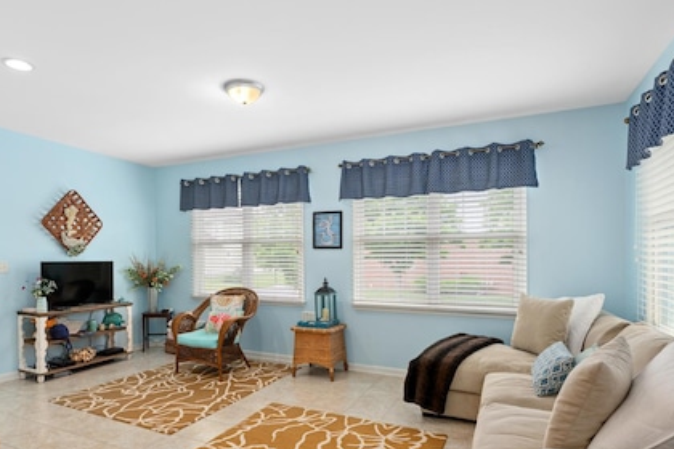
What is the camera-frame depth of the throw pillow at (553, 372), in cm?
252.5
